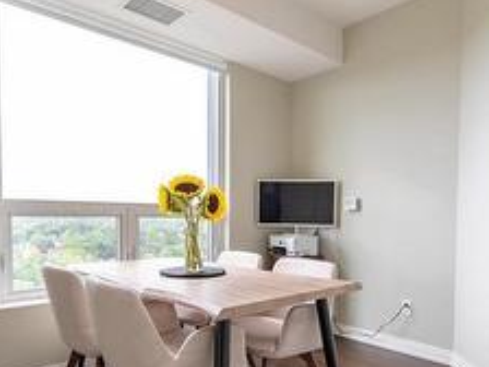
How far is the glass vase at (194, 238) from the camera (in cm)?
199.4
